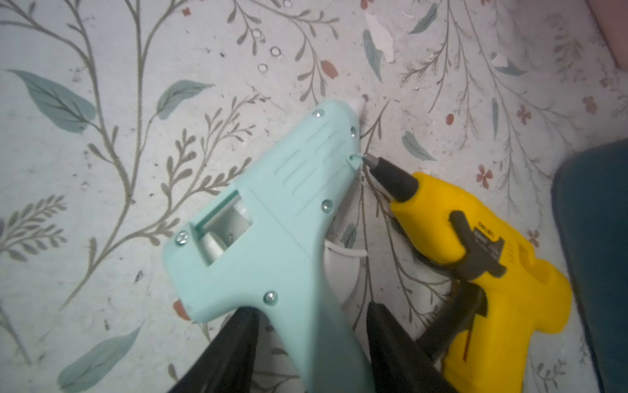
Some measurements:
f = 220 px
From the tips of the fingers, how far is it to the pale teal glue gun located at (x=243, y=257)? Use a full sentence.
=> The distance from the fingertips to the pale teal glue gun located at (x=243, y=257) is 1.6 inches.
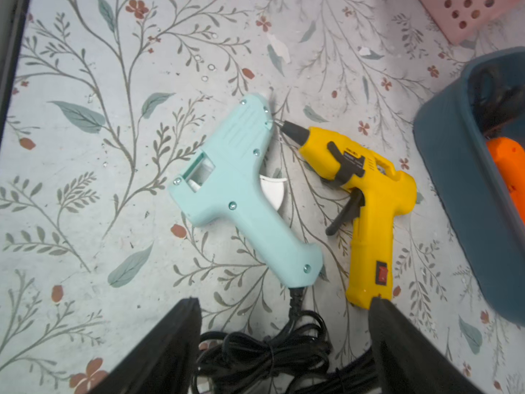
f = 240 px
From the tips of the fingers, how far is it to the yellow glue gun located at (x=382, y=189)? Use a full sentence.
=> The distance from the fingertips to the yellow glue gun located at (x=382, y=189) is 5.3 inches.
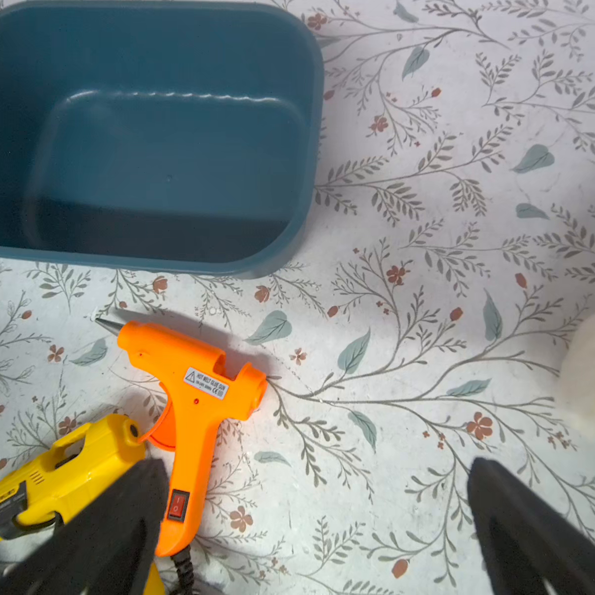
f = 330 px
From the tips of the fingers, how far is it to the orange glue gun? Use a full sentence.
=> The distance from the fingertips to the orange glue gun is 5.2 inches.
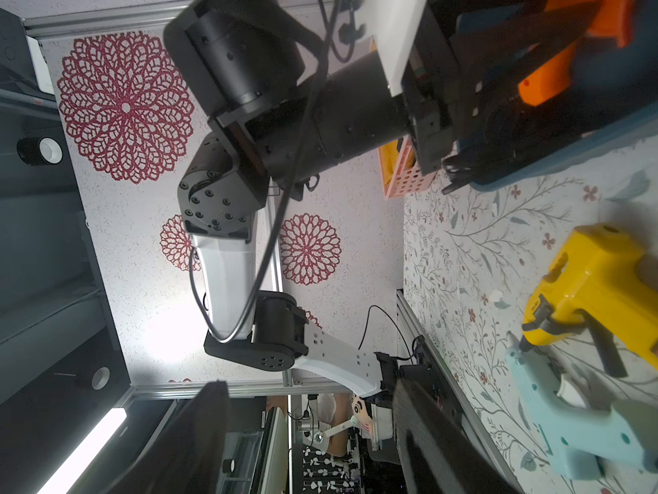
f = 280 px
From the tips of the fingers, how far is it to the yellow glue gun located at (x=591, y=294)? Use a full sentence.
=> The distance from the fingertips to the yellow glue gun located at (x=591, y=294) is 8.2 inches.
